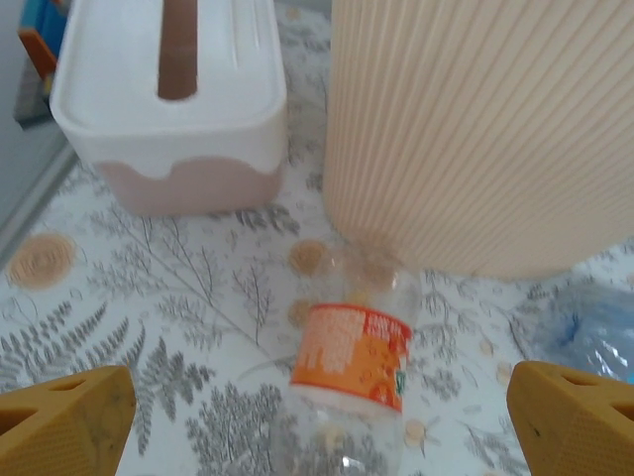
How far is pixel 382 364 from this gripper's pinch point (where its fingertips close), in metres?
0.096

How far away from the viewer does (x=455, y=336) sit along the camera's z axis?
0.249 meters

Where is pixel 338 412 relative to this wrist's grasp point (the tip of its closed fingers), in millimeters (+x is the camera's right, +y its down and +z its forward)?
(13, 65, 129)

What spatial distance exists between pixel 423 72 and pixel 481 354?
0.595 feet

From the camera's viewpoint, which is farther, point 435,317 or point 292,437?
point 435,317

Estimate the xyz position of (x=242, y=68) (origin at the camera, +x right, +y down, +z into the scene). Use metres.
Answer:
(-0.041, -0.099, 0.228)

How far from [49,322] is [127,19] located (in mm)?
194

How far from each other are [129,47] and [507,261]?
0.268 meters

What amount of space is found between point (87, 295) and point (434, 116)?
8.92 inches

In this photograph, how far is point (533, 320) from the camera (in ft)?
0.848

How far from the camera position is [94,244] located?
0.857ft

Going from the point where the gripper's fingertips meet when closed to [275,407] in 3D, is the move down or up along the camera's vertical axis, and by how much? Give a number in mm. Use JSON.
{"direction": "down", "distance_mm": 61}

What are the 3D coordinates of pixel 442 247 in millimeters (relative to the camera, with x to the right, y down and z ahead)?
(79, 6, 239)

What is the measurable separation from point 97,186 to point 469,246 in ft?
0.851

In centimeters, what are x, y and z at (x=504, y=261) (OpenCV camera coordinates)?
(12.2, 1.5, 24.7)

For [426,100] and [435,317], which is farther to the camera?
[435,317]

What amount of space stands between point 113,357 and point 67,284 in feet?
0.196

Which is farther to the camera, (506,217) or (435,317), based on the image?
(435,317)

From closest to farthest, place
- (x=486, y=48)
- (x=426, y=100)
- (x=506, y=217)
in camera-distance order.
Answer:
(x=486, y=48) → (x=426, y=100) → (x=506, y=217)

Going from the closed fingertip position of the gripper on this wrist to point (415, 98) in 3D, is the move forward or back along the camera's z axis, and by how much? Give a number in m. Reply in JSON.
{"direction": "forward", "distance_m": 0.059}

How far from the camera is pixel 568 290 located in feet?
0.878

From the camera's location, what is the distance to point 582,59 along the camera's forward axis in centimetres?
12.5

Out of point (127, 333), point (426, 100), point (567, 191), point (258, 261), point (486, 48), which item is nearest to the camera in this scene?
point (486, 48)

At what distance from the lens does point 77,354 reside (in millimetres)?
227

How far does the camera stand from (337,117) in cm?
19.2

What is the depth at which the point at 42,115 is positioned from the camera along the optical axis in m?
0.346

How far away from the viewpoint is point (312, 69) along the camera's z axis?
36.0 centimetres
